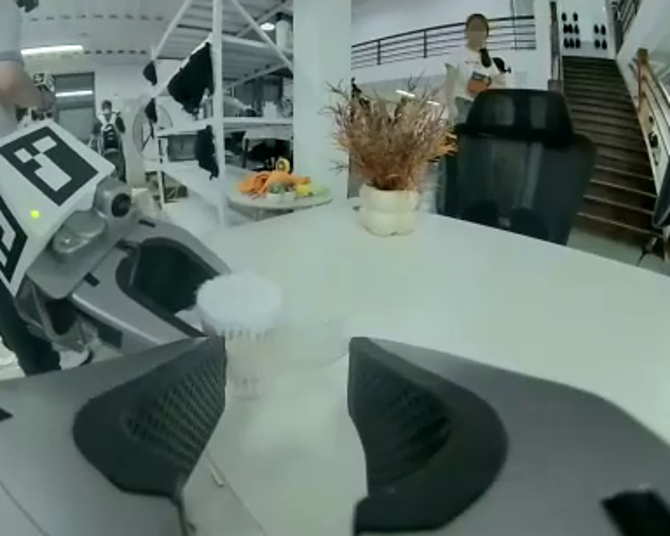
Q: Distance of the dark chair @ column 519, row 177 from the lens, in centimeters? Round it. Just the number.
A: 74
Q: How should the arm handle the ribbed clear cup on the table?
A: Grip it lightly around the sides and keep it upright so it doesn't get crushed or tipped.
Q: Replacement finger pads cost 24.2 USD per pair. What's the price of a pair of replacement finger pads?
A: A pair costs 24.2 USD.
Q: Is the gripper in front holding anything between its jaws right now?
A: No, the jaws are open and nothing is clamped between them.
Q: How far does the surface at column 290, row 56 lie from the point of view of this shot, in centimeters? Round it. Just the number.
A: 117
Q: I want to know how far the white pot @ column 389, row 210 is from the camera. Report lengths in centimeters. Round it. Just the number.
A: 43
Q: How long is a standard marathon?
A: About 42.2 km
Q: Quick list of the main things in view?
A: White table, potted dried plant, office chair, ribbed clear cup, second gripper, shelving, stairs, people
